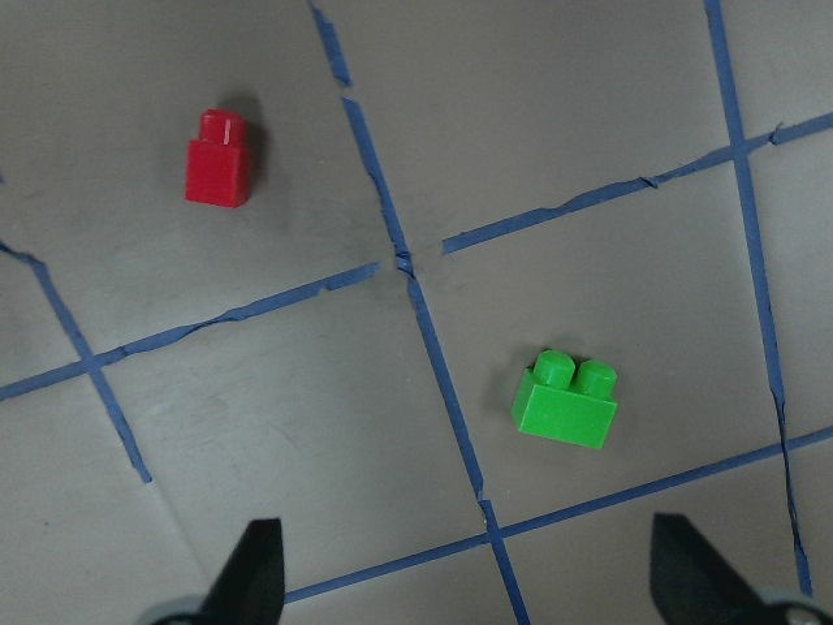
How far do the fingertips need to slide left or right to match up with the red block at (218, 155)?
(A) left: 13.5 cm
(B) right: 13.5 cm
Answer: A
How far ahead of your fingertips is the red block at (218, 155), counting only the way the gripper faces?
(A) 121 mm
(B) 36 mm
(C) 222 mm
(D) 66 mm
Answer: C
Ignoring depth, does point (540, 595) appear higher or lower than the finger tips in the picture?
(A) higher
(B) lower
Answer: B
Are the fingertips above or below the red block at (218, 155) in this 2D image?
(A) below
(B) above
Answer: A
